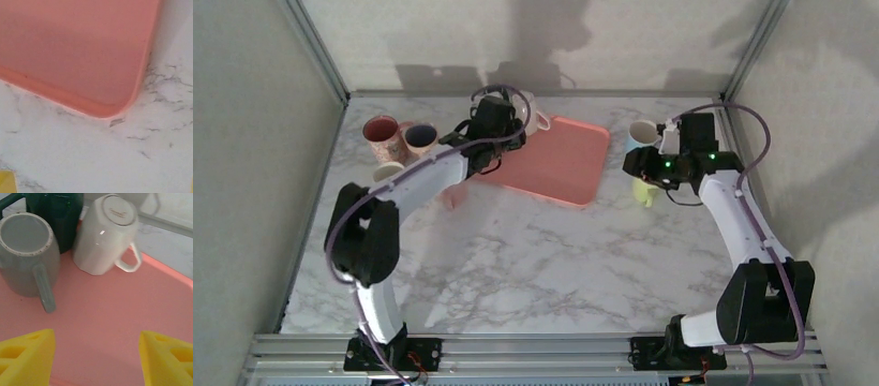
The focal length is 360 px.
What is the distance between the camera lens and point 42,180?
340 mm

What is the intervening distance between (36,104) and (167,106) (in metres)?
0.131

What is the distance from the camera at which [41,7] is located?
330 mm

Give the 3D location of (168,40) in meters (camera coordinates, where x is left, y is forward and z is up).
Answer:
(-0.055, 0.267, 0.042)

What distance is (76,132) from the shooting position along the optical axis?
0.317 metres

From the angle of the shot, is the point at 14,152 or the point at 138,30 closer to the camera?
the point at 138,30

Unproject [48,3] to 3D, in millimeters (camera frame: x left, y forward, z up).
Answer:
(45, 326, 87)

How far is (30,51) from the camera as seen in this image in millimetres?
339

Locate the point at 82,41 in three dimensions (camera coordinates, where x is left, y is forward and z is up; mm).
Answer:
(12, 306, 48)

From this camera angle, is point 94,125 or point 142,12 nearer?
point 142,12

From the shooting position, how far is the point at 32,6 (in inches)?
13.24

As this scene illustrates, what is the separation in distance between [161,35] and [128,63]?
0.034 metres

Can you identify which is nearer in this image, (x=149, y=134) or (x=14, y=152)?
(x=149, y=134)

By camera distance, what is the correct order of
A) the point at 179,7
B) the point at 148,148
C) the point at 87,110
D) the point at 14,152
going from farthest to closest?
the point at 14,152 > the point at 87,110 > the point at 148,148 > the point at 179,7

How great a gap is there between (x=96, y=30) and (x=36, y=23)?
7.0cm

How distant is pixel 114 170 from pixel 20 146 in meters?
0.106

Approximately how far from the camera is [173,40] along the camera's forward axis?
0.264m

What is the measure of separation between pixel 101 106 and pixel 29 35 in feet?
0.343

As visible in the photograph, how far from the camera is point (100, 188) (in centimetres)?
30.6

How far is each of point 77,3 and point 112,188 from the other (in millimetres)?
160

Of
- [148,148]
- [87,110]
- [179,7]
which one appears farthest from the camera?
[87,110]

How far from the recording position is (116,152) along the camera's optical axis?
0.296 meters

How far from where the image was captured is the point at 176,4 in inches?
10.29
